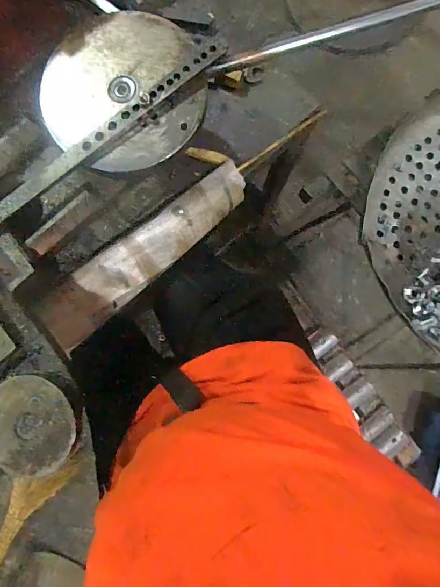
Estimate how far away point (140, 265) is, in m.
0.504
